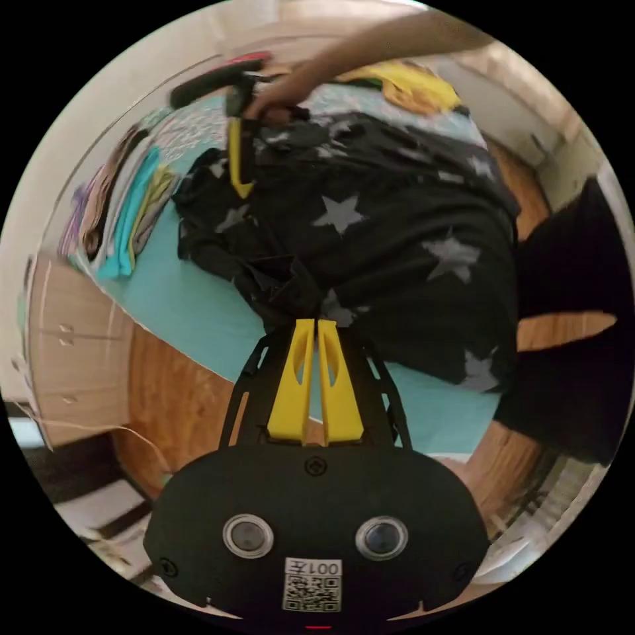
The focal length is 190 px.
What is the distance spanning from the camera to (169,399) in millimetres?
879

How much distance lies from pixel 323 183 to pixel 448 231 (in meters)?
0.209

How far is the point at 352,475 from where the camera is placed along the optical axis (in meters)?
0.043

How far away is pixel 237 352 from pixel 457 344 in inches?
11.66

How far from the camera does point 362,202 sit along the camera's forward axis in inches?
9.69

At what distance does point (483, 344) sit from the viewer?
19.1 centimetres

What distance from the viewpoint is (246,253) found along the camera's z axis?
0.259 metres

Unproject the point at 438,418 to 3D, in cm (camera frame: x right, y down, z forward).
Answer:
(15.9, 13.0, 20.2)

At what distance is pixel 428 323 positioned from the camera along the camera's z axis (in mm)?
208

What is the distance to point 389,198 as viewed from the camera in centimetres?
23.8

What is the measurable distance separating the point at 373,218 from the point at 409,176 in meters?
0.114

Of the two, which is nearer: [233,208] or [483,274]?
[483,274]

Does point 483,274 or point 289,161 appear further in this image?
point 289,161

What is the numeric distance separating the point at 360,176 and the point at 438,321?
0.830 ft

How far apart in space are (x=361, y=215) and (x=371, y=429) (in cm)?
27.2

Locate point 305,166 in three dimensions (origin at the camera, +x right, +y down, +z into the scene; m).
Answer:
(-0.028, -0.274, 0.258)

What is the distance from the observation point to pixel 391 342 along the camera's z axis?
21.4 centimetres

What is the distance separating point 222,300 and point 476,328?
0.363 meters

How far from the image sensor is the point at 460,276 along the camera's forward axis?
7.82 inches

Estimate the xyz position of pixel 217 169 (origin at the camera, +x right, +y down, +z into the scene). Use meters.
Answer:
(-0.207, -0.304, 0.260)
